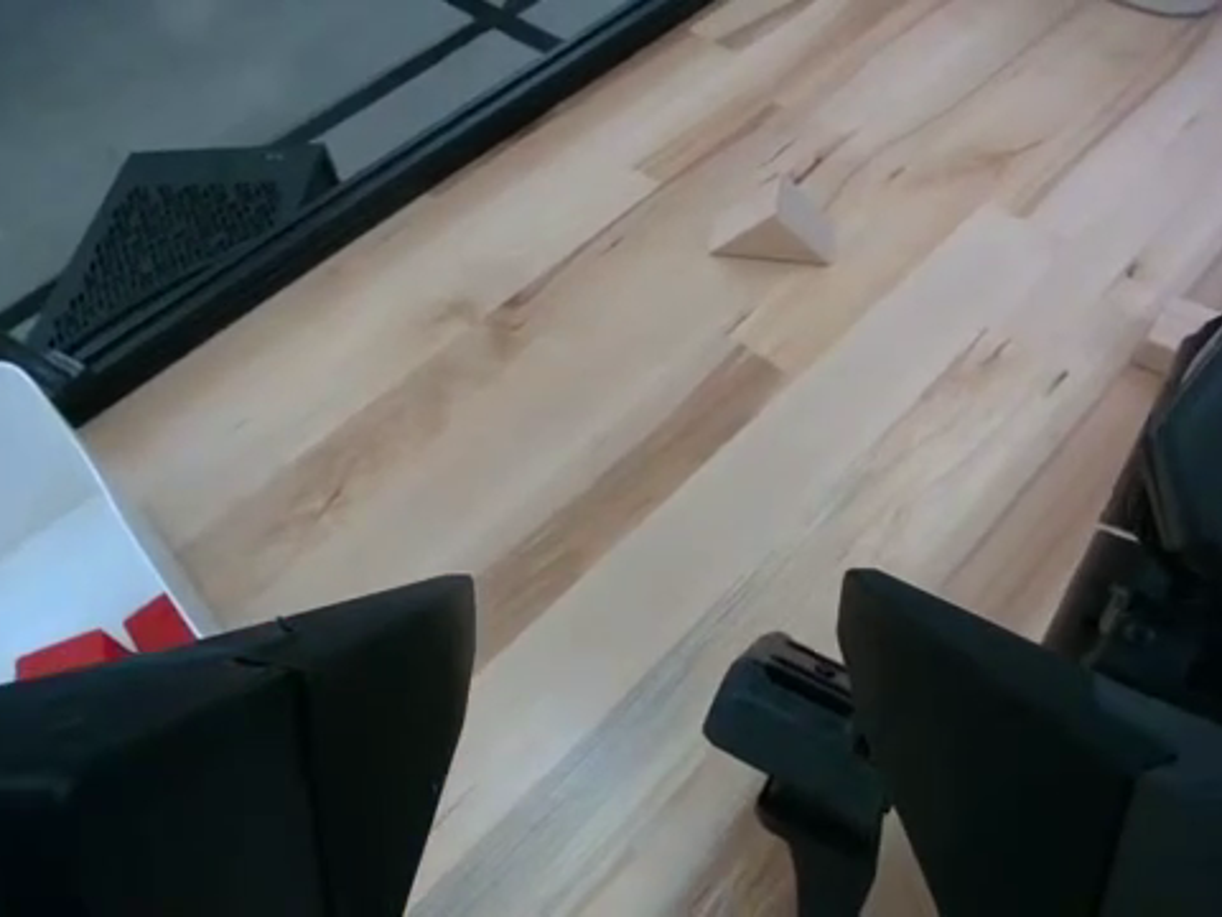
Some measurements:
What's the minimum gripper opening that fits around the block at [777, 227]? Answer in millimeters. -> Probably around 34 millimeters.
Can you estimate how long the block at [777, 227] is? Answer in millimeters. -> About 49 millimeters, I think.
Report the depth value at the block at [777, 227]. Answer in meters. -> Its depth is about 0.379 meters.
